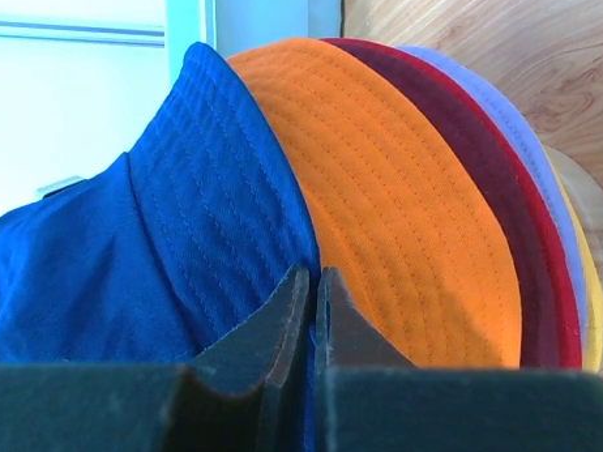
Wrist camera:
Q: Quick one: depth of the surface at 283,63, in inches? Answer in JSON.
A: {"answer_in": 7.6}
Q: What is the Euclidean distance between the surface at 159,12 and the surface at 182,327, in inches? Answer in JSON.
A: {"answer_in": 35.4}
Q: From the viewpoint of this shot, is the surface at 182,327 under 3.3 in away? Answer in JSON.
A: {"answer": false}
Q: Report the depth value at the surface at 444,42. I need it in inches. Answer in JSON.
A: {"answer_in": 14.2}
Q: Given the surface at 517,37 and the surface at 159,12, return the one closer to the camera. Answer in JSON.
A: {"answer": "surface at 517,37"}
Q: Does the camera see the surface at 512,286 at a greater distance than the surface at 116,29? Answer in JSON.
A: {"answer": false}
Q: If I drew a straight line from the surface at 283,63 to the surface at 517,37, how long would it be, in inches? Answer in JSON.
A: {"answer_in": 7.2}
